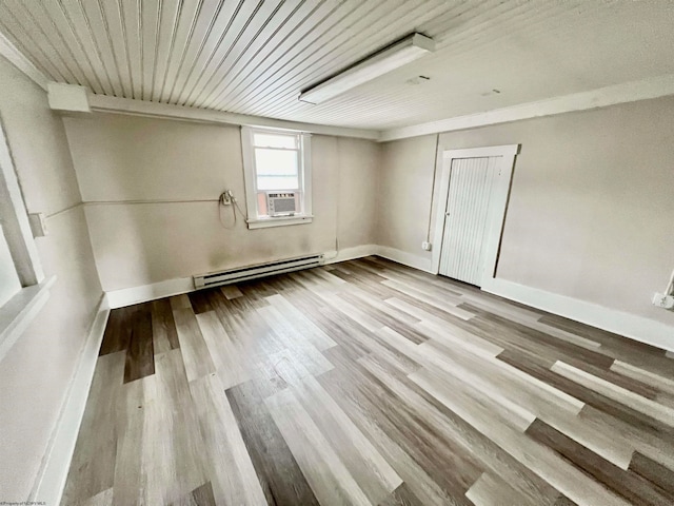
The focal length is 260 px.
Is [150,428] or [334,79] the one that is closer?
[150,428]

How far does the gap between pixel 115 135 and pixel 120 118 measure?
19cm

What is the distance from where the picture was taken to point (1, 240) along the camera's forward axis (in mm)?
1277

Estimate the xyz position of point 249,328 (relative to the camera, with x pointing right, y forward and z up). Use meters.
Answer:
(-0.90, 2.65, -0.77)

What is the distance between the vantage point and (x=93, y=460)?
4.52 ft

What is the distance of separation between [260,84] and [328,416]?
2690 mm

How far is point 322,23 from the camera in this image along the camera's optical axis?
1.40m

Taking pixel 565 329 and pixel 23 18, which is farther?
pixel 565 329

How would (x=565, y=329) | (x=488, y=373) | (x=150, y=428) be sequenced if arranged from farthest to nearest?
(x=565, y=329) > (x=488, y=373) > (x=150, y=428)

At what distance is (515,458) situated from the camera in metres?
1.42

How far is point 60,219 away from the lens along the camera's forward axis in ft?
6.59

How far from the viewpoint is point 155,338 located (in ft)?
8.06

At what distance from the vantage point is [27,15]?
4.26ft

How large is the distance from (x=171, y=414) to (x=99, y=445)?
34 centimetres

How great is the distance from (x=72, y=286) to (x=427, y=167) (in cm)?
442

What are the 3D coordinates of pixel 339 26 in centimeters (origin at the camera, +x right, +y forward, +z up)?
(1, 143, 125)

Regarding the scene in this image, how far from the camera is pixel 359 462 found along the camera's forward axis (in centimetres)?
139

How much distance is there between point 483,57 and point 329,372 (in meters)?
2.54

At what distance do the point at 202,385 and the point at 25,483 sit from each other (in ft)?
3.00

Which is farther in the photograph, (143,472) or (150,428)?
(150,428)

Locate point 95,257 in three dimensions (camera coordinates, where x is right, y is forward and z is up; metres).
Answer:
(-2.70, 2.89, -0.05)

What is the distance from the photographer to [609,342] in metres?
2.48

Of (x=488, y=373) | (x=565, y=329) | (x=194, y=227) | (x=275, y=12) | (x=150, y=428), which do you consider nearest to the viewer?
(x=275, y=12)
